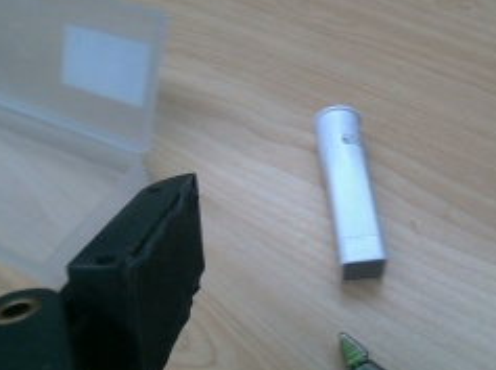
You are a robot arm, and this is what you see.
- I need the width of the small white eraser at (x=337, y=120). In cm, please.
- around 1.9 cm
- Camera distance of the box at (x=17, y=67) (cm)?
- around 24.7 cm
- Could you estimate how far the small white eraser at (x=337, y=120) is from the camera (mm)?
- around 234 mm
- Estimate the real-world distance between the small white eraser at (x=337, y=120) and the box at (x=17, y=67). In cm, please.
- around 17.8 cm
